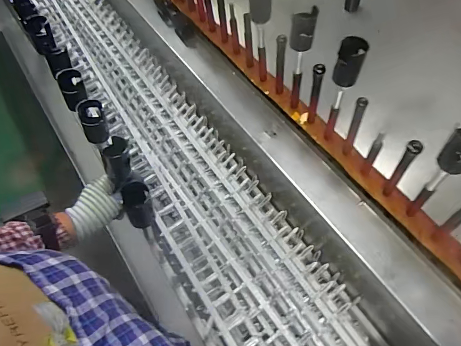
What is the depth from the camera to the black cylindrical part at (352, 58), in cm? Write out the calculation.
Opposite edges: (358, 36), (339, 86)
Actual span parallel to the image plane: about 8.3 cm
Span in pixels = sqrt((358 - 339)^2 + (86 - 36)^2) = 53 px
Focal length: about 370 px
Depth = focal length * actual span / span in pixels = 370 * 8.3 / 53 = 57.9 cm
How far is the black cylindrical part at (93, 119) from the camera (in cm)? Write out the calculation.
Opposite edges: (87, 99), (100, 144)
Actual span parallel to the image plane: about 7.7 cm
Span in pixels = sqrt((100 - 87)^2 + (144 - 99)^2) = 47 px
Depth = focal length * actual span / span in pixels = 370 * 7.7 / 47 = 60.6 cm
